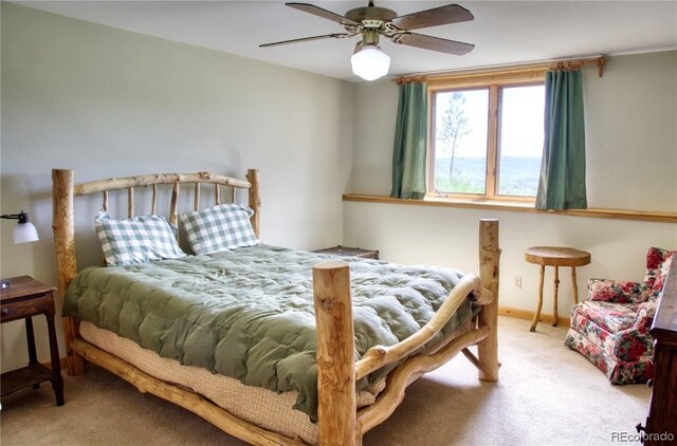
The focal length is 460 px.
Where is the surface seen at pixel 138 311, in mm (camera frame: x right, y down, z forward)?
(-1075, 474, 2467)

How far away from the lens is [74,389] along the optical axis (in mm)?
2861

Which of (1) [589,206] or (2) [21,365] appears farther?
(1) [589,206]

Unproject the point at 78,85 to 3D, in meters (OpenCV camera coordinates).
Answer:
(-1.75, -0.93, 3.09)

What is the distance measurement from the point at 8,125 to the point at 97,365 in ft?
5.14

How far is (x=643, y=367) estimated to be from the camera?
2.86m

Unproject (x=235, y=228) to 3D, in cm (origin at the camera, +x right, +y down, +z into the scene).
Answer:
(-85, 5, 380)

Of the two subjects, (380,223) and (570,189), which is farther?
(380,223)

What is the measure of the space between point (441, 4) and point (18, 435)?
3273 millimetres

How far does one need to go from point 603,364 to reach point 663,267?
786 mm

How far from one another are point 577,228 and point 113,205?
12.3ft

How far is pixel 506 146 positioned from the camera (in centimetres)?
446

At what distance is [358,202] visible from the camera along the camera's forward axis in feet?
17.4

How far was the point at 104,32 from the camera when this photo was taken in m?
3.19

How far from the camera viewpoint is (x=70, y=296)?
9.44ft

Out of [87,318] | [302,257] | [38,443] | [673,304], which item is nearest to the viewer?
[673,304]

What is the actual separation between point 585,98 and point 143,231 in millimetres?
3727

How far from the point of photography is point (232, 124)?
161 inches

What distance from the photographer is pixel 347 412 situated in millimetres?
1686

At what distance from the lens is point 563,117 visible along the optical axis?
12.9 ft

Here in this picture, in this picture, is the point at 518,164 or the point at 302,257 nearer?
the point at 302,257

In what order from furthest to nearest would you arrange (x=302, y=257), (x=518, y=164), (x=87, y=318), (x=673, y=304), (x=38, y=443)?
(x=518, y=164), (x=302, y=257), (x=87, y=318), (x=38, y=443), (x=673, y=304)

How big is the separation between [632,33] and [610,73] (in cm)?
70
